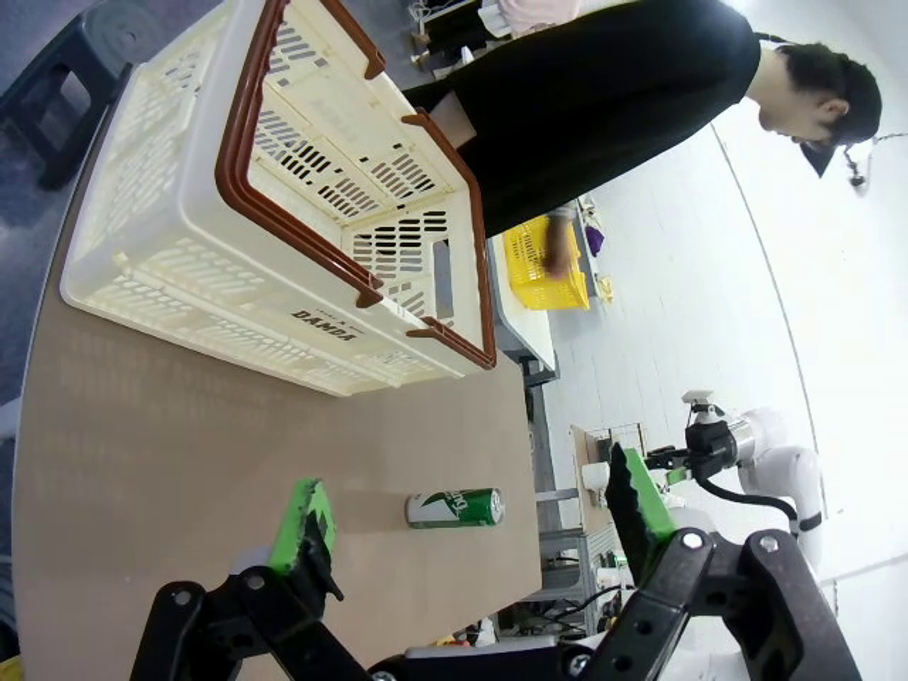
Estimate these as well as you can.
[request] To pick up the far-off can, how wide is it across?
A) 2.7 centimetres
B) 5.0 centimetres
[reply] B
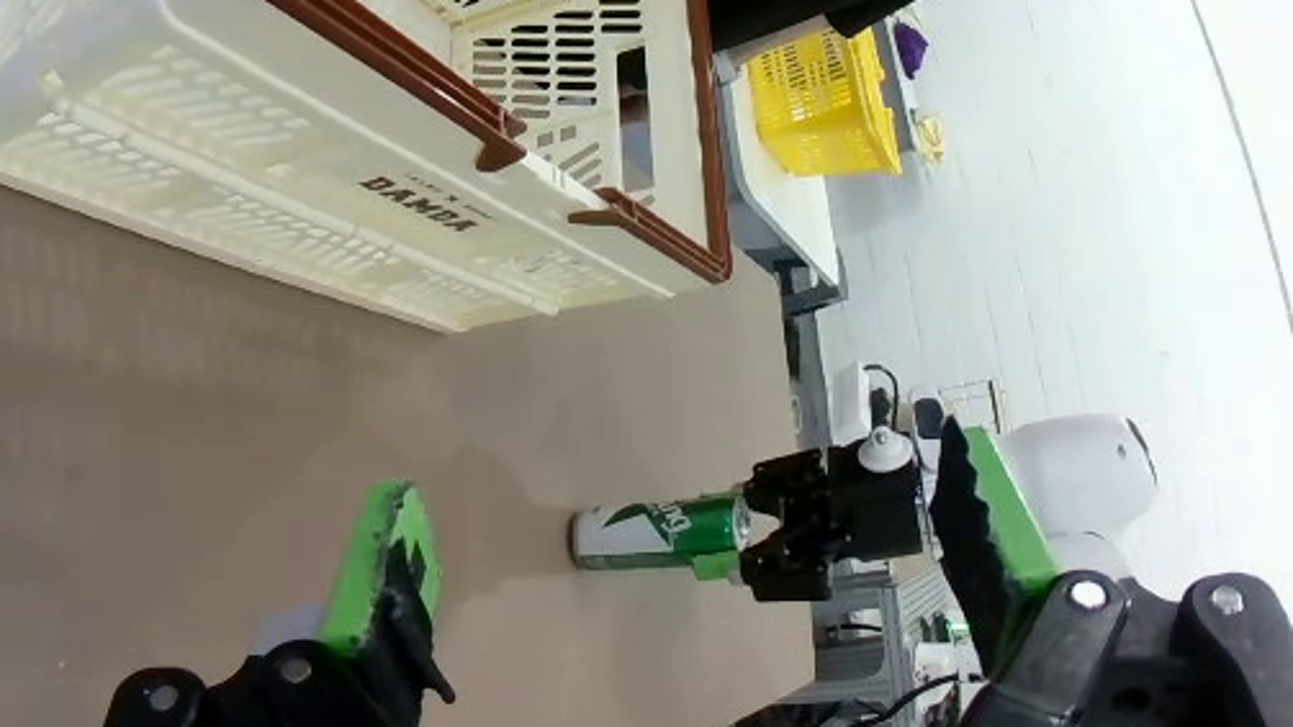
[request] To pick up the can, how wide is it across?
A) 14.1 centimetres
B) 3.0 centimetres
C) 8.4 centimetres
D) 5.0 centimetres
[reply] D
